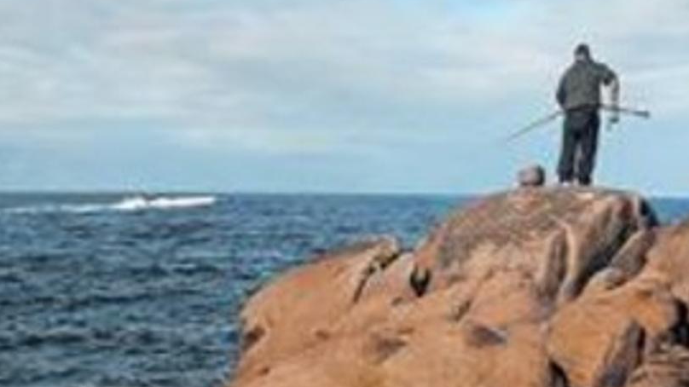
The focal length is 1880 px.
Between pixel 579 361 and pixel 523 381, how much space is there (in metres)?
0.68

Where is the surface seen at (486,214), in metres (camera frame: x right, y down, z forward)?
(1.73, 0.26, 22.90)

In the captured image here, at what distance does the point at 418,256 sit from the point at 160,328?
19.2 meters

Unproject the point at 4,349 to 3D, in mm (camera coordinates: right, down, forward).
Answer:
(-6911, 3182, 37967)

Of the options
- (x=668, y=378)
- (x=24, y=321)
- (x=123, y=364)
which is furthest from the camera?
(x=24, y=321)

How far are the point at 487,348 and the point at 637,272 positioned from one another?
309 centimetres

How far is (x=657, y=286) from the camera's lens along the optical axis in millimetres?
20200

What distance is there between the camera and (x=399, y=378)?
1906 cm

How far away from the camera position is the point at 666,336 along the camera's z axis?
755 inches

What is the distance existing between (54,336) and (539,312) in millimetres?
21170

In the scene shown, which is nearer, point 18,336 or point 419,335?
point 419,335

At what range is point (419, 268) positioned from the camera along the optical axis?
23.0 meters

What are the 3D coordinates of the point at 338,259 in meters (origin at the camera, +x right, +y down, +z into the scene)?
(-0.08, 0.85, 24.04)

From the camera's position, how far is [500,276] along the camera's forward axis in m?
21.8

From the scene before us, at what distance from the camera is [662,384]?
18.3 metres

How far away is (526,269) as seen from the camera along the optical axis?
2185cm

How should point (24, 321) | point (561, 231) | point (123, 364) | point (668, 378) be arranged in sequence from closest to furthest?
point (668, 378), point (561, 231), point (123, 364), point (24, 321)

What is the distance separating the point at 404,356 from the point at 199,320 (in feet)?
81.1

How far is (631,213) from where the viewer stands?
2236 cm

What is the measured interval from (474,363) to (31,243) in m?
61.3

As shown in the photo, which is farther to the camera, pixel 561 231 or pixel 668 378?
pixel 561 231

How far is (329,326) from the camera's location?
23.0m

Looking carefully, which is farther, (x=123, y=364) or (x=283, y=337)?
(x=123, y=364)
